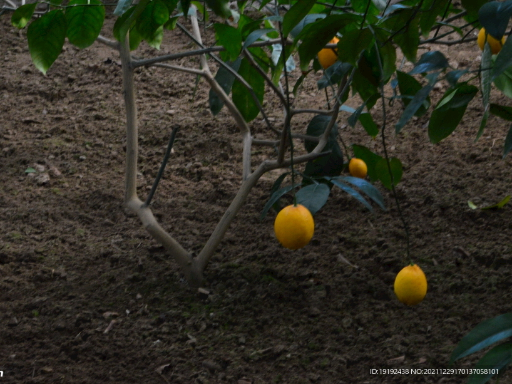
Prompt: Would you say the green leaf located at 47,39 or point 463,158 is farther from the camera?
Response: Point 463,158.

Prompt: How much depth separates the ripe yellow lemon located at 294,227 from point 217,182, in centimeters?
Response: 75 centimetres.

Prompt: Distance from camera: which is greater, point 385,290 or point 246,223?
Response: Point 246,223.

